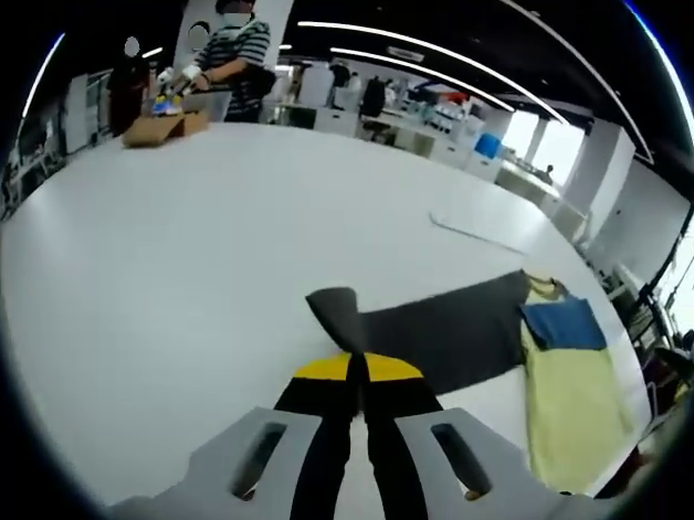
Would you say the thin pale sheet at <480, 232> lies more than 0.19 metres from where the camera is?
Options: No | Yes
Yes
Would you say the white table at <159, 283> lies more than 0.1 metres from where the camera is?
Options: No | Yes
Yes
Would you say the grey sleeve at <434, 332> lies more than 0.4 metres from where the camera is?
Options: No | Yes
No
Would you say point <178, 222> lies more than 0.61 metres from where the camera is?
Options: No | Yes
No
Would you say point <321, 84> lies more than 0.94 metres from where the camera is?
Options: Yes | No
Yes
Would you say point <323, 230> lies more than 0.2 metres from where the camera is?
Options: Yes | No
Yes
